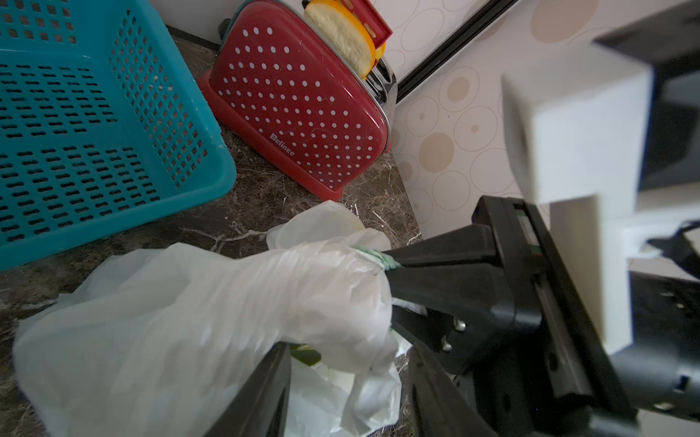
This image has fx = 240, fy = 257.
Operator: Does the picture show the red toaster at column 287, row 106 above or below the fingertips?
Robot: In the picture, the red toaster at column 287, row 106 is above the fingertips.
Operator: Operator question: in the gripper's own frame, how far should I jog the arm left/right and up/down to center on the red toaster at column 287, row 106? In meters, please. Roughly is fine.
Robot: Move 0.08 meters left and 0.07 meters up.
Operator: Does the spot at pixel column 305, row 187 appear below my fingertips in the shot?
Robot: No.
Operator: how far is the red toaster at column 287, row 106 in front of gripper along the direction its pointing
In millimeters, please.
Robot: Approx. 301 millimeters.
